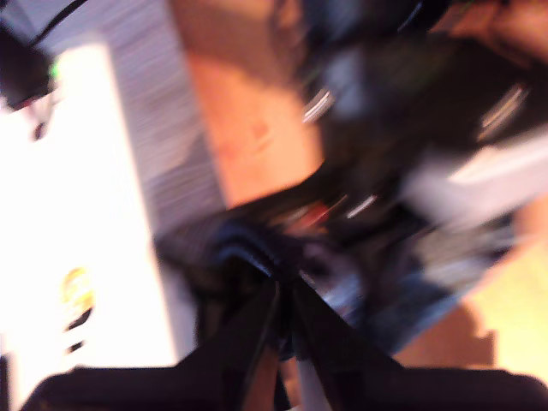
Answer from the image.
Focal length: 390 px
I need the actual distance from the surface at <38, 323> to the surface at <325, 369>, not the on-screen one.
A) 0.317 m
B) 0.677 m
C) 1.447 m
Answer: A
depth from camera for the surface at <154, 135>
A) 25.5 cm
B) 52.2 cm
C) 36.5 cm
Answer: C
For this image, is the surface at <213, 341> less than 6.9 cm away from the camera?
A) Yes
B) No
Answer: B
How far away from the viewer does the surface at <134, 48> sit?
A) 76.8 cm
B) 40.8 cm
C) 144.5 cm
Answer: B
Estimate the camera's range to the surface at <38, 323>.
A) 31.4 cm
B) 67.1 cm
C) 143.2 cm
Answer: A
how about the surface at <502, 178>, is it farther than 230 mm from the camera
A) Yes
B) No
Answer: B
